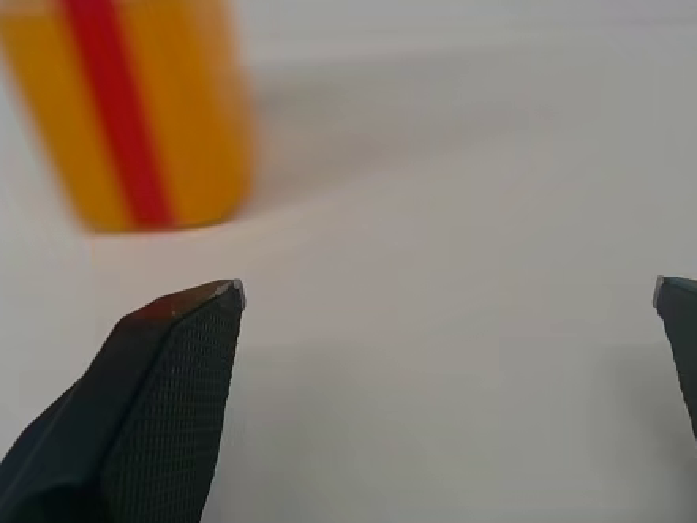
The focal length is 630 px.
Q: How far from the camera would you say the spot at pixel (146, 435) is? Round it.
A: 7 cm or so.
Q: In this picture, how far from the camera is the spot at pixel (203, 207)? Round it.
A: I'd estimate 17 cm.
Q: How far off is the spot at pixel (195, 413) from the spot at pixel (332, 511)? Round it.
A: Somewhere around 3 cm.
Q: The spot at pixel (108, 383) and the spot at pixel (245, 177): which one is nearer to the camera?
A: The spot at pixel (108, 383), I think.
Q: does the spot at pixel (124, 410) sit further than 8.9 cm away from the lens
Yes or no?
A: No.
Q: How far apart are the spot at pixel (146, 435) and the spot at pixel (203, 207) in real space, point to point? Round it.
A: About 10 cm, straight-line.
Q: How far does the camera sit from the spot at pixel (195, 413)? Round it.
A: Roughly 8 cm.
